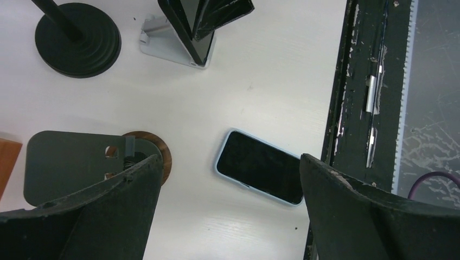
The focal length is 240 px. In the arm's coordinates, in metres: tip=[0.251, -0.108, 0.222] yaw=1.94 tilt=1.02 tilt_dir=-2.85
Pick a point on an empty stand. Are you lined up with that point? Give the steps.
Empty stand: pixel (71, 162)
Spot straight below the gripper: (214, 161)
Gap right in the image: about -0.144 m
Gap up in the image: about -0.001 m
Image right, in the arm's axes = (cos(yaw), sin(yaw)) = (cos(1.94), sin(1.94)) = (-0.361, 0.933)
Image up, in the arm's axes = (-sin(yaw), cos(yaw)) = (-0.933, -0.361)
Move = gap right * image right + gap up * image up = -0.144 * (-0.361, 0.933) + (-0.001) * (-0.933, -0.361) = (0.053, -0.134) m
Goal = tip + move = (0.251, -0.108) + (0.053, -0.134) = (0.304, -0.242) m
Distance to move = sqrt(0.053^2 + (-0.134)^2) = 0.144 m
Lined up (within 0.02 m)? 0.144 >= 0.02, so no
